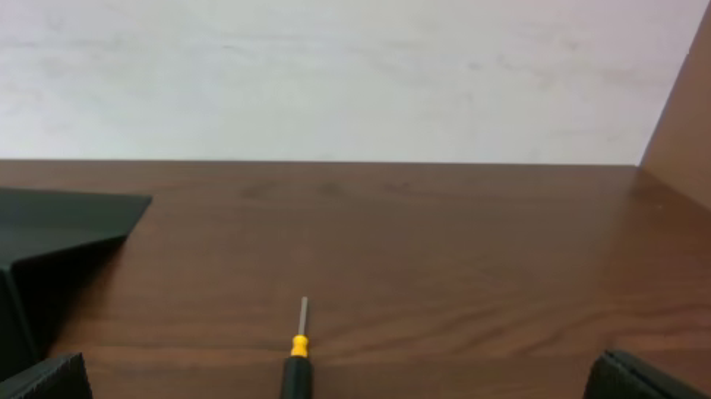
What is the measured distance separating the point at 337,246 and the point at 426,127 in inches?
9.77

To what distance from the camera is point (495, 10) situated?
576mm

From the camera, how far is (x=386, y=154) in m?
0.637

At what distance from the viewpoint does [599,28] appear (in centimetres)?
61.2

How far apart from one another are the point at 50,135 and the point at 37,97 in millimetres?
46

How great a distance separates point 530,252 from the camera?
0.477 m

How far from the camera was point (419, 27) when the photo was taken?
22.34 inches

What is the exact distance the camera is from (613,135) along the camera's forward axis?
2.252 feet

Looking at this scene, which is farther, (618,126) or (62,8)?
(618,126)

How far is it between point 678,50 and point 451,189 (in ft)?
1.122

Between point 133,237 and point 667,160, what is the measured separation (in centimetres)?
67.4

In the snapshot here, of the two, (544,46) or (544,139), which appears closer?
(544,46)

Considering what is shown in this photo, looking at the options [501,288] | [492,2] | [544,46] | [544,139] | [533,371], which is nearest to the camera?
[533,371]

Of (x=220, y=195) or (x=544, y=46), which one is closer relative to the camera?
(x=220, y=195)

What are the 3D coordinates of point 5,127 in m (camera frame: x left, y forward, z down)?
(0.416, 0.527, -0.086)

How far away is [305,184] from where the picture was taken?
1.840 feet

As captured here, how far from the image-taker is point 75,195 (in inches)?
19.03

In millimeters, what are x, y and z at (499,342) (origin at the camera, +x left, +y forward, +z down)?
(-106, 359, 107)

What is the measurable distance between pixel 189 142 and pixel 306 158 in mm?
149

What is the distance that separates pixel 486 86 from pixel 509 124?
0.215ft

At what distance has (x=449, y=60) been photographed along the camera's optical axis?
0.593m

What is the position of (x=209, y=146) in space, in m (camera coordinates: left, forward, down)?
(0.183, 0.585, -0.066)

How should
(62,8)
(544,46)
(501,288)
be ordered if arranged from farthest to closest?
(544,46) > (62,8) > (501,288)
